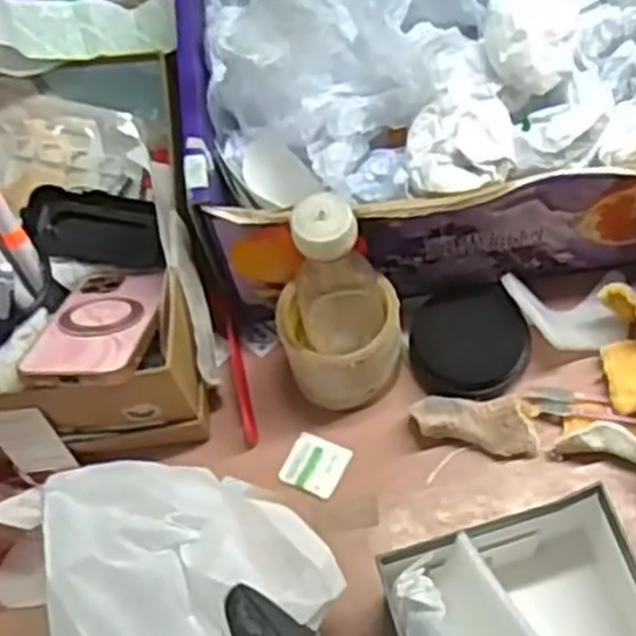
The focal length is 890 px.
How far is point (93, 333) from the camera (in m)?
0.63
